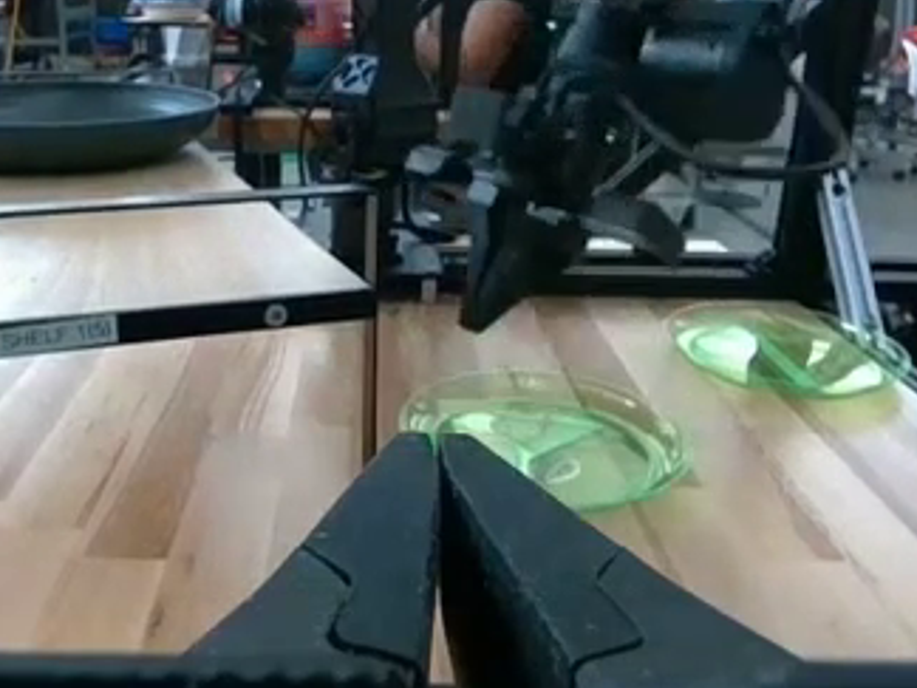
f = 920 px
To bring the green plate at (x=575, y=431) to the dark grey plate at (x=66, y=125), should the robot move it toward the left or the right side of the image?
left
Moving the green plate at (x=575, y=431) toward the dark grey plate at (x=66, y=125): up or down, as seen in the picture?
up
